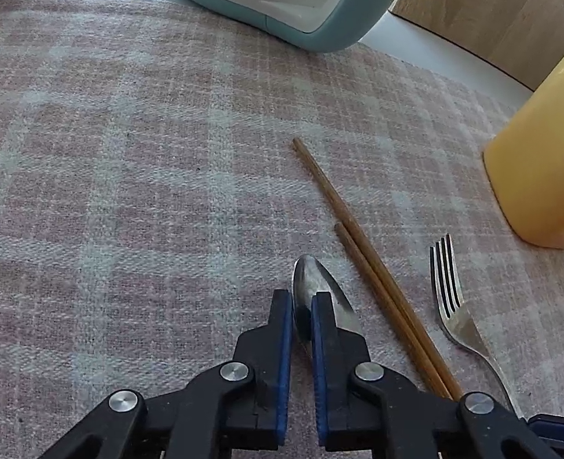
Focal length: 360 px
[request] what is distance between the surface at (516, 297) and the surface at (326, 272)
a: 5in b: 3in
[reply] a: 5in
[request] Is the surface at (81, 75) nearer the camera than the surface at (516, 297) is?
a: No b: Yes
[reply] b: Yes
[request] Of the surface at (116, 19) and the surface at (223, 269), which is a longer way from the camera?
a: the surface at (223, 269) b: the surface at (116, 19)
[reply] b: the surface at (116, 19)
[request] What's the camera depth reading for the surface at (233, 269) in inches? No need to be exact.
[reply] 5in
